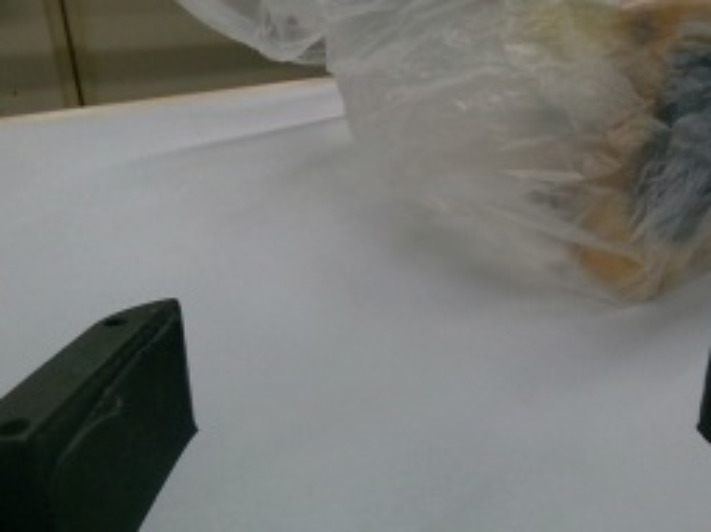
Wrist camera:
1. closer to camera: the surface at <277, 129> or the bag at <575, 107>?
The bag at <575, 107>
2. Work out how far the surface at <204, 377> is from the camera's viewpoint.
0.22 m
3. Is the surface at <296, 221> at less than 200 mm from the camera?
Nope
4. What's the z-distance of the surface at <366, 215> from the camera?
0.33 m
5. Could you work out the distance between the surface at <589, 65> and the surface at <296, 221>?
0.16 m
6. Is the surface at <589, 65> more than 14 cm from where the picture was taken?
Yep
